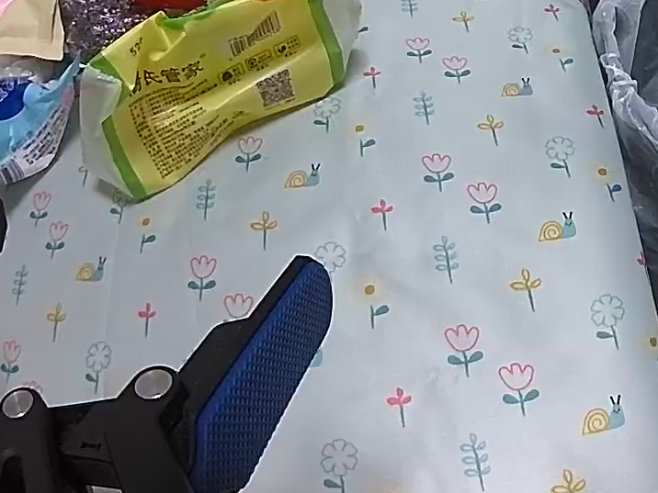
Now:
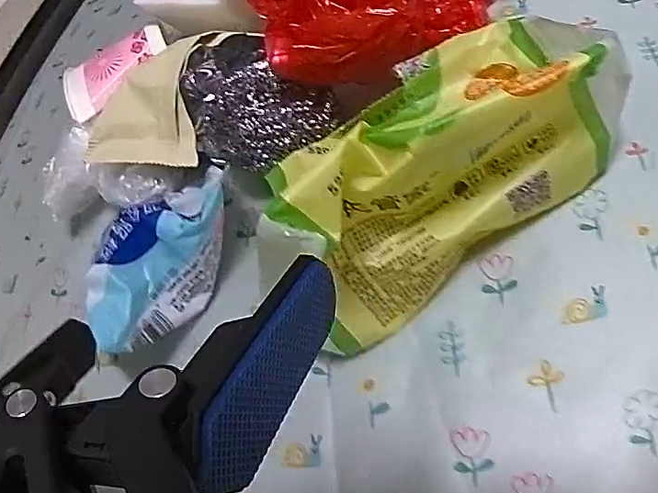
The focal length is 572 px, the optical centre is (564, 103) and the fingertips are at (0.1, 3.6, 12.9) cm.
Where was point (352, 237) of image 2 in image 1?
[148, 102]
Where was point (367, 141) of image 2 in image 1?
[161, 25]
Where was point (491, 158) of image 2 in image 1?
[250, 56]
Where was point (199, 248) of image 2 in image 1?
[50, 112]
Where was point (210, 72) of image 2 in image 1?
out of view
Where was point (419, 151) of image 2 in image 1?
[190, 31]
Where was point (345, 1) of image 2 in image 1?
out of view
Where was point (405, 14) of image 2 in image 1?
out of view
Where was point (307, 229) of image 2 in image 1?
[111, 75]
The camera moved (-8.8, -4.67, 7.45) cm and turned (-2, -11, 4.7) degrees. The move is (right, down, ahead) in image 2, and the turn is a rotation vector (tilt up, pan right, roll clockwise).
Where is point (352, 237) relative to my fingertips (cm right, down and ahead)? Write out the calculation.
In image 1: (148, 102)
Lens distortion: significant, but it mostly cancels in the depth
Without the rotation = (148, 102) rotated by (2, 11, -4.7) degrees = (297, 109)
Disparity in y = 109 − 237 = -128 px
Pixels from centre = 109 − 103 = 6 px
Depth = (focal length × move down − pixels from centre × move ahead) ÷ disparity = (572 × (-4.67) − 6 × 7.45) ÷ (-128) = (-2671.24 − 44.7) ÷ (-128) = -2715.94 ÷ (-128) = 21.2 cm
Right of the camera ≈ -8.4 cm
Down from the camera ≈ 5.3 cm
Offset = (right, down, depth) − fingertips = (-8.4, 5.3, 21.2) − (0.1, 3.6, 12.9) = (-8.5, 1.7, 8.3) cm
Between the fingers? no
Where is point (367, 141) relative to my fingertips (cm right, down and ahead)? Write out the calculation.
In image 1: (161, 25)
Lens distortion: too large to triangulate
Depth by eye ≈ 18.8 cm
Right of the camera ≈ -6.8 cm
Down from the camera ≈ 1.3 cm
Offset = (right, down, depth) − fingertips = (-6.8, 1.3, 18.8) − (0.1, 3.6, 12.9) = (-6.9, -2.3, 5.9) cm
Between the fingers? no
